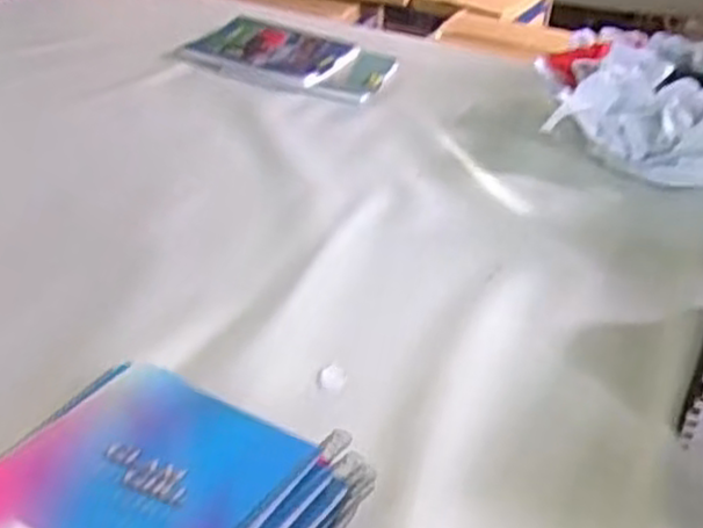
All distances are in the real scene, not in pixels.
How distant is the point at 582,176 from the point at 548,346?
0.365m

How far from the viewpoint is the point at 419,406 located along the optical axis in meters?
0.674

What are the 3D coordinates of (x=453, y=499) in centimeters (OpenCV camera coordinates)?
(7.1, 16.5, 59.6)

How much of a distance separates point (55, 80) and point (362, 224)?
610 millimetres

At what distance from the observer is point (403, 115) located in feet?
3.835

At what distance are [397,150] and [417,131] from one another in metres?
0.071

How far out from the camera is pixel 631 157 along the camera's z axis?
1031mm

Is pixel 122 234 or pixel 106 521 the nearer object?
pixel 106 521

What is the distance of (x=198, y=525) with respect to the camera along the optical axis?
1.491ft

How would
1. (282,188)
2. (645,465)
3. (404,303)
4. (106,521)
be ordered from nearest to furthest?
(106,521), (645,465), (404,303), (282,188)

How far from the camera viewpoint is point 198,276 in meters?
0.802

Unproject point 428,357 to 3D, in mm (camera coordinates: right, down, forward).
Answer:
(66, 80, 729)

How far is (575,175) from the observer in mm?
1052

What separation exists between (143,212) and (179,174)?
97 millimetres

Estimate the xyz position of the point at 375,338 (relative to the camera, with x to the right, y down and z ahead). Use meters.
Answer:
(0.021, 0.065, 0.747)

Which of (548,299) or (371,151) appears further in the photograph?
(371,151)

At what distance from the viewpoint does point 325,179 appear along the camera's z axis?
0.981 metres

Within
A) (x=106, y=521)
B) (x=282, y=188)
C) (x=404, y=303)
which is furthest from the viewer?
(x=282, y=188)

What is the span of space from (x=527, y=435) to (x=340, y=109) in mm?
634

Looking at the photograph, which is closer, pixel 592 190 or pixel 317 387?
pixel 317 387

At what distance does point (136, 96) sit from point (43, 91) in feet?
0.444

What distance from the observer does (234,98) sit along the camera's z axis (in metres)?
1.186

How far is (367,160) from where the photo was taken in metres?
1.037
